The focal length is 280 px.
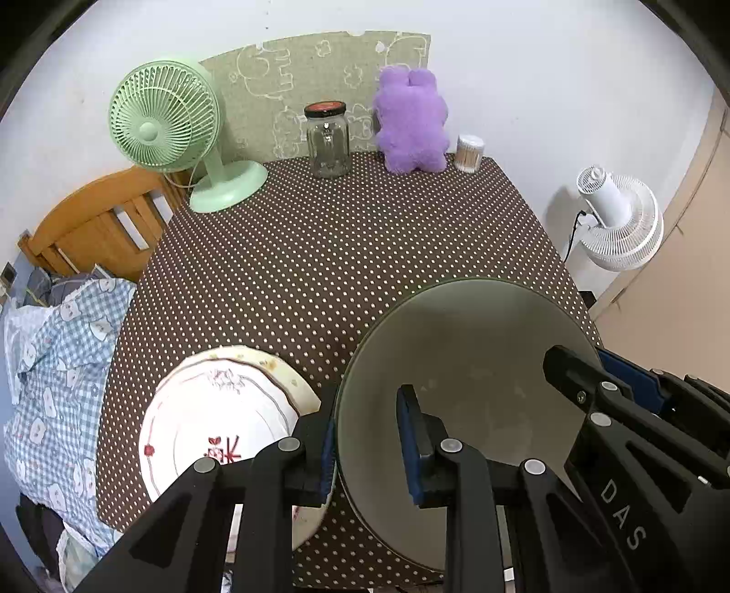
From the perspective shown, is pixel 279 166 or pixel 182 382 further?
pixel 279 166

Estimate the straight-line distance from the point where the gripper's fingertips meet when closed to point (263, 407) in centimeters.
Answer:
13.3

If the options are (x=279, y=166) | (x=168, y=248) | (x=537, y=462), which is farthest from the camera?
(x=279, y=166)

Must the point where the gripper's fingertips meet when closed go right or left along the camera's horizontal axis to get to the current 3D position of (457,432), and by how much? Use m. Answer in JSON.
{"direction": "right", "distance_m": 0.049}

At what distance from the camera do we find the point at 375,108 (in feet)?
1.345

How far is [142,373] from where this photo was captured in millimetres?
271

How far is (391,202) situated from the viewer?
16.65 inches

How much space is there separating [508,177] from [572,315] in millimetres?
468

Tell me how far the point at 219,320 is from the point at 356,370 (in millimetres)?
276

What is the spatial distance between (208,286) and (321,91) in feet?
1.378

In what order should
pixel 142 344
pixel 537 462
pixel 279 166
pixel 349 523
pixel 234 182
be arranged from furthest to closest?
1. pixel 279 166
2. pixel 234 182
3. pixel 142 344
4. pixel 349 523
5. pixel 537 462

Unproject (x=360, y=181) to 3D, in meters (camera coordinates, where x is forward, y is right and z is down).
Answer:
(0.457, -0.014, -0.242)

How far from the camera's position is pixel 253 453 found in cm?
20.9

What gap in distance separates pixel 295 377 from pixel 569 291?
14.95 inches

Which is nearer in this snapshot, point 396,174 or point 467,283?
point 467,283

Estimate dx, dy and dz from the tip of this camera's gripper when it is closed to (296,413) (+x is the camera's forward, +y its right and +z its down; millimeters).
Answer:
(77, -56, 41)

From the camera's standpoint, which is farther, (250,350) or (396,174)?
(396,174)

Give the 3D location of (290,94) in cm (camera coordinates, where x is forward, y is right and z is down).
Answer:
(40.3, -15.2, -43.5)

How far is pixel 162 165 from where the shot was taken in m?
0.307

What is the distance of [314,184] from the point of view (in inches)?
17.99

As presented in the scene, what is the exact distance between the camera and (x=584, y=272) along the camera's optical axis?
3.231 ft

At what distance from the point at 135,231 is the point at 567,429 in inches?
37.99

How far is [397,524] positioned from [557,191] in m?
0.877

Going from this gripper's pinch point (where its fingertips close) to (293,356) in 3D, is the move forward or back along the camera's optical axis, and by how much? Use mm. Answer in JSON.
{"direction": "forward", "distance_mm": 157}

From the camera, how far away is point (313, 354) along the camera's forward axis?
0.947 ft

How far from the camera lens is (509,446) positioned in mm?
131

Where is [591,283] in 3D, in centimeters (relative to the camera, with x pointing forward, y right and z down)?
(105.2, 110.4, -16.6)
